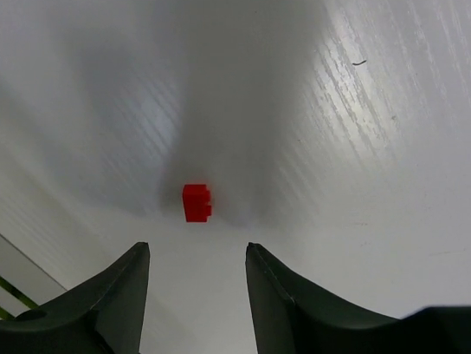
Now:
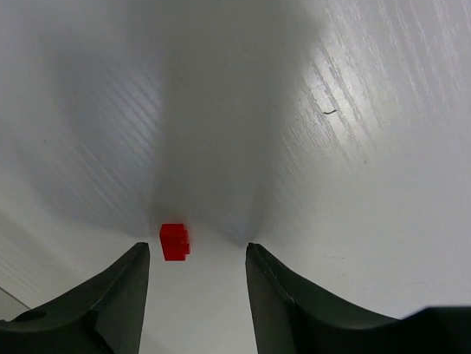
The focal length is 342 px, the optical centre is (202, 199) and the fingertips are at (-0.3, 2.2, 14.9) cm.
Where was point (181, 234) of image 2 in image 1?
[204, 193]
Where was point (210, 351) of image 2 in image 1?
[225, 326]
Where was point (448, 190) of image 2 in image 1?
out of view
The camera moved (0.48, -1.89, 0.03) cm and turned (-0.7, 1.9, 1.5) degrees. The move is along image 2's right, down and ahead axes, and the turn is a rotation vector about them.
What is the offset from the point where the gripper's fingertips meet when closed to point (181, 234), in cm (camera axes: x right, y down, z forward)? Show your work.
Same point in image 1: (204, 193)
Lens distortion: small
Corrected for the turn = (204, 193) rotated by (0.7, -1.9, -1.5) degrees = (192, 189)
Disparity in y = 189 - 234 = -45 px
Pixels from centre = 189 - 199 = -10 px
Depth = (focal length · move down - pixels from centre · move ahead) / disparity = (342 · (-1.89) - (-10) · 0.03) / (-45) = (-646.38 - (-0.3)) / (-45) = -646.08 / (-45) = 14.4 cm
Right of the camera = (x - centre x) · depth / focal length = (181 - 202) · 14.4 / 342 = -0.9 cm
Down from the camera = (y - centre y) · depth / focal length = (234 - 199) · 14.4 / 342 = 1.5 cm
Offset = (right, down, depth) - fingertips = (-0.9, 1.5, 14.4) - (-0.3, 2.2, 14.9) = (-0.6, -0.7, -0.5) cm
Would closing now pinch that exact spot? yes
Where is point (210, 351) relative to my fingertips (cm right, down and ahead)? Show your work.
Same point in image 1: (225, 326)
Lens distortion: small
Corrected for the turn = (225, 326) rotated by (0.7, -1.9, -1.5) degrees = (217, 321)
Disparity in y = 321 - 351 = -30 px
Pixels from centre = 321 - 199 = 122 px
Depth = (focal length · move down - pixels from centre · move ahead) / disparity = (342 · (-1.89) - 122 · 0.03) / (-30) = (-646.38 - 3.66) / (-30) = -650.04 / (-30) = 21.7 cm
Right of the camera = (x - centre x) · depth / focal length = (210 - 202) · 21.7 / 342 = 0.5 cm
Down from the camera = (y - centre y) · depth / focal length = (351 - 199) · 21.7 / 342 = 9.6 cm
Offset = (right, down, depth) - fingertips = (0.5, 9.6, 21.7) - (-0.3, 2.2, 14.9) = (0.8, 7.4, 6.8) cm
Would closing now pinch that exact spot? no
